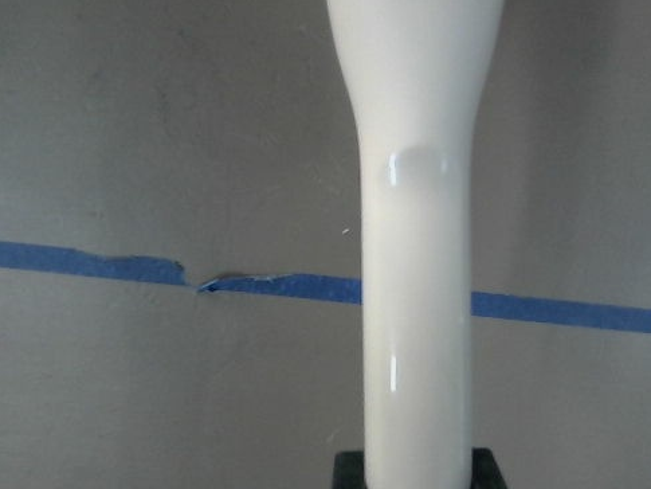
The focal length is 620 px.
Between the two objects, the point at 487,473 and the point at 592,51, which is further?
the point at 592,51

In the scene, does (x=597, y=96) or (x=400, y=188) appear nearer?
(x=400, y=188)

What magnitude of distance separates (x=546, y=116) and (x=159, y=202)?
13.7cm

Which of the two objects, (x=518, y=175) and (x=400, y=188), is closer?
(x=400, y=188)

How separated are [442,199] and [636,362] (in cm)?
15.3

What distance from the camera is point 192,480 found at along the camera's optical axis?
25.6cm

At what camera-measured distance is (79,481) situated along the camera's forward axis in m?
0.258

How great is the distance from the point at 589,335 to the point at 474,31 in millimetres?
146

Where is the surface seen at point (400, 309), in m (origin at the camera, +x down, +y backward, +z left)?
(0.014, -0.132, -0.016)

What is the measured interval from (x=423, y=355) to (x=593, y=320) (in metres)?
0.128

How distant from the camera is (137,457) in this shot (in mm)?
254

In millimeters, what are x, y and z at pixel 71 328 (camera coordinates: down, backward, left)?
(31, -238, 94)

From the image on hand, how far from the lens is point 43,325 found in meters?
0.238

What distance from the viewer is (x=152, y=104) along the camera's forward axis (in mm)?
213

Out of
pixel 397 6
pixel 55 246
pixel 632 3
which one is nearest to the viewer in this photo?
pixel 397 6

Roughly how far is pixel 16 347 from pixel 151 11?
13.3cm

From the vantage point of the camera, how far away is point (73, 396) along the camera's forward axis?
24.6 centimetres

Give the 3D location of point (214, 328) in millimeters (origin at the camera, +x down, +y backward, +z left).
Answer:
(32, -236, 42)

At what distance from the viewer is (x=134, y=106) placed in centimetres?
21.3

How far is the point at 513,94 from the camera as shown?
20.6cm

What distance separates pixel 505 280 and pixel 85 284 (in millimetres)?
154

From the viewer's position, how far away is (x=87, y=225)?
0.226 m

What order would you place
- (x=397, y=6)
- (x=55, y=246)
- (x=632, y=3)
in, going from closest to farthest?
(x=397, y=6), (x=632, y=3), (x=55, y=246)
